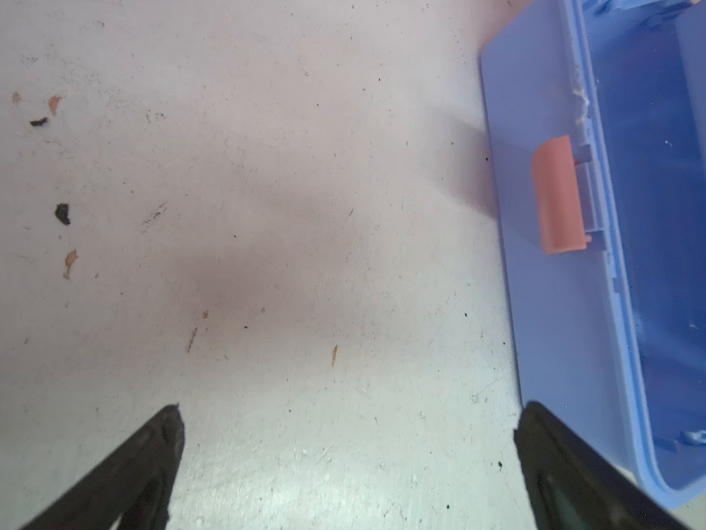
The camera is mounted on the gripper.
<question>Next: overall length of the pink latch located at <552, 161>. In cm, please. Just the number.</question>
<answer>4.7</answer>
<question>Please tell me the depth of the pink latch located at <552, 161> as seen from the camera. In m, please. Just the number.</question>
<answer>0.152</answer>
